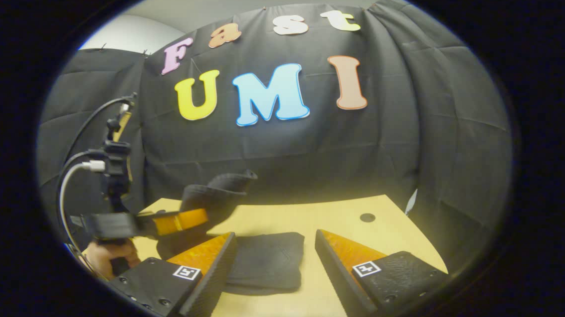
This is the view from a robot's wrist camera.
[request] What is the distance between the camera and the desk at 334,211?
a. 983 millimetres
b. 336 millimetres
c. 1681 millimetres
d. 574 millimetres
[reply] d
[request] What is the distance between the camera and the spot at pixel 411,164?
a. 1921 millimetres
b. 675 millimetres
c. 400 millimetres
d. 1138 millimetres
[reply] b
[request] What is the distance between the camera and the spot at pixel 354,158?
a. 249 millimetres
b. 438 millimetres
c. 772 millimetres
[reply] c
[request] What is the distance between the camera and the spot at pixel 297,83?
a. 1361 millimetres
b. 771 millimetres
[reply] b
